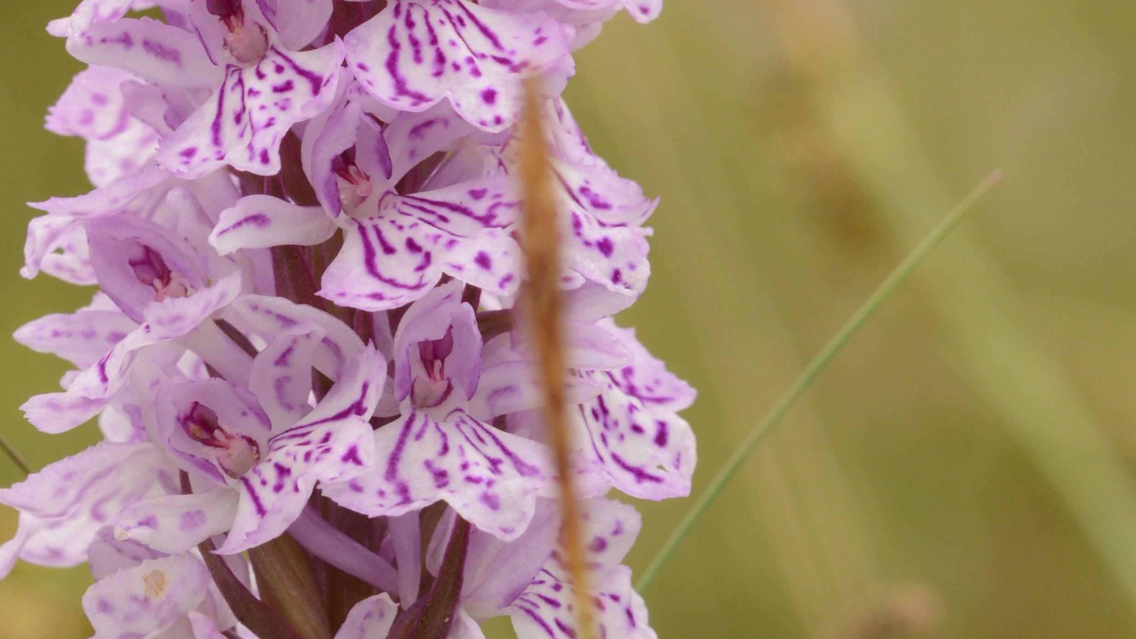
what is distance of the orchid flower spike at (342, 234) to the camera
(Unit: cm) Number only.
17
